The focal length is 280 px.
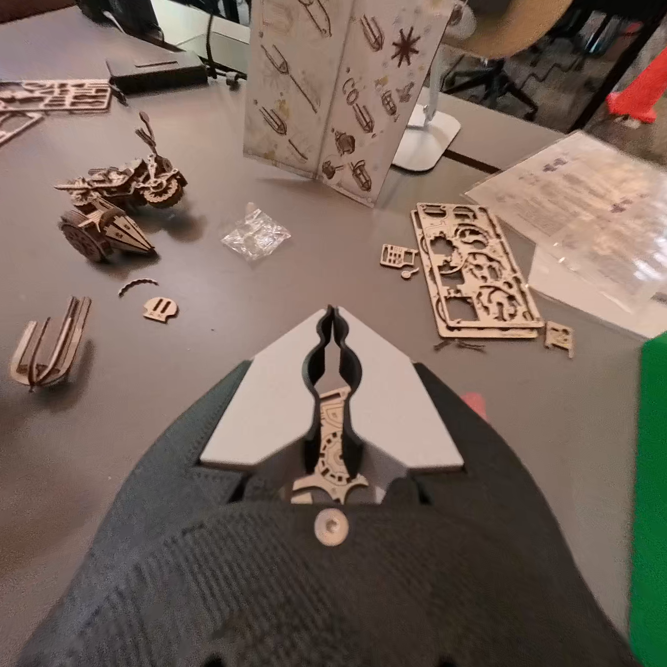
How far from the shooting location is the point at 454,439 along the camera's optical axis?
0.228 ft

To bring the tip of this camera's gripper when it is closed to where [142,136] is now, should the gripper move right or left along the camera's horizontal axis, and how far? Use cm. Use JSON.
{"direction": "left", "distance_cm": 18.4}

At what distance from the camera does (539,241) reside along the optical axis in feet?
1.032

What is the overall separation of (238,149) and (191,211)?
0.126 m

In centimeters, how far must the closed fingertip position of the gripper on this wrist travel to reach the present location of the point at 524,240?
28.4

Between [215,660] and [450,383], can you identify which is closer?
[215,660]

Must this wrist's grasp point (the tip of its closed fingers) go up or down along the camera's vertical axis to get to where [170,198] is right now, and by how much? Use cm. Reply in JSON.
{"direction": "up", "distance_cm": 11.3}

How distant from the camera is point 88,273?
0.256 meters

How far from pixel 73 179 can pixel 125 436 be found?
311 millimetres

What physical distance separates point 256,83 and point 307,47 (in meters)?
0.060

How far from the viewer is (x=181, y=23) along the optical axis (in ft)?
1.791

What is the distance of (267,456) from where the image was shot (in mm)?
65

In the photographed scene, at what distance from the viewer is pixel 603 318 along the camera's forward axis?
26.9cm

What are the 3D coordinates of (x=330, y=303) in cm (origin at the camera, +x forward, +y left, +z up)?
(25.9, 0.2, 2.8)

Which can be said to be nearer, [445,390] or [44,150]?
[445,390]

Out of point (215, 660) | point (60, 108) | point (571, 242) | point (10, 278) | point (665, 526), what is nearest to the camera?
point (215, 660)

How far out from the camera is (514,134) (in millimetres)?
426

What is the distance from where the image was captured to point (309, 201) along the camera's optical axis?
32.3cm

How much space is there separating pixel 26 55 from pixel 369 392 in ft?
2.521

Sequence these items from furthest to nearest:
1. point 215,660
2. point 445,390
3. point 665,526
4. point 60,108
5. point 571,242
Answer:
point 60,108, point 571,242, point 665,526, point 445,390, point 215,660

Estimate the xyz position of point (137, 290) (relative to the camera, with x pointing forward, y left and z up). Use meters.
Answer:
(0.251, 0.176, 0.038)

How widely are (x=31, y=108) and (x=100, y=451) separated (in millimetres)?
481

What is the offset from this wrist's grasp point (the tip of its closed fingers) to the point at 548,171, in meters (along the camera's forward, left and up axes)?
(0.229, -0.293, 0.206)

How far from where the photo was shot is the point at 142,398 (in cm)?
20.7

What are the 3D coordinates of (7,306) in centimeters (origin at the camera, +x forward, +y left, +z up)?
(23.5, 27.4, 2.3)

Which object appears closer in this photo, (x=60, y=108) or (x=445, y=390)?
(x=445, y=390)

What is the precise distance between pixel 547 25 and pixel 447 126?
0.651 ft
